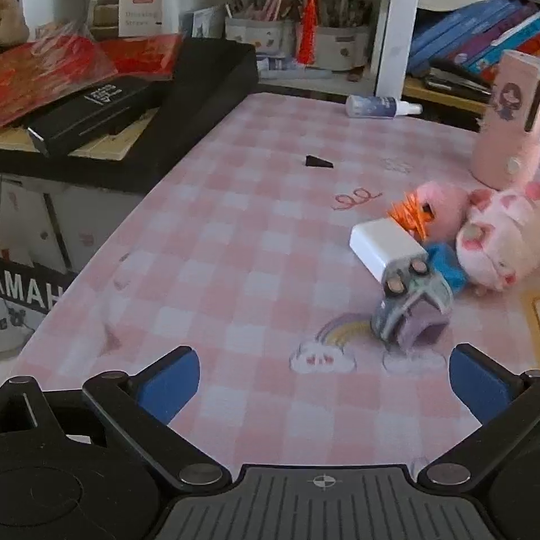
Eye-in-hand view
the white block width estimate: 45 millimeters
farthest of the small spray bottle and the pink checked tablecloth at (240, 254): The small spray bottle
dist the pink plush pig at (504, 243) to the white block at (384, 247): 95 millimeters
dist the black wedge at (318, 161) to the keyboard at (191, 93): 208 millimeters
